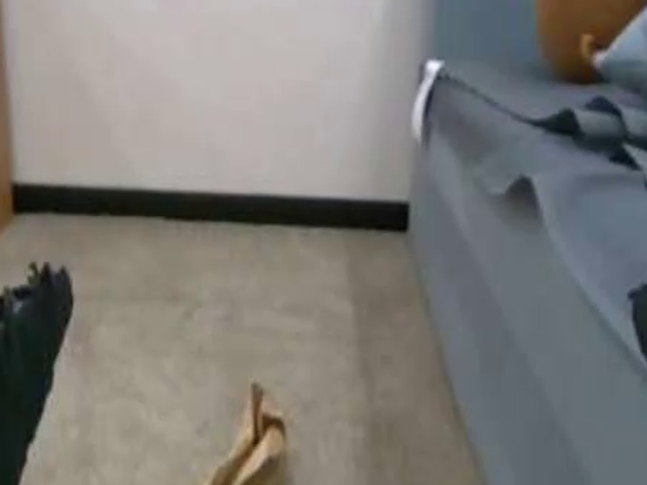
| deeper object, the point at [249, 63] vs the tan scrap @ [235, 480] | point at [249, 63] |
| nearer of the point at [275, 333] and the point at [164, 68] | point at [275, 333] |
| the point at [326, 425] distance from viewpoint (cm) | 87.1 |
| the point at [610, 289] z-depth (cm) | 40.3 |
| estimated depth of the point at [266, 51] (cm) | 140.6 |
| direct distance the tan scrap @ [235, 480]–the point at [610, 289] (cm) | 41.2 |
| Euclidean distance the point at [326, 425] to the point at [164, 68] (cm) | 76.3 |
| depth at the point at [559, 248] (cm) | 46.3 |
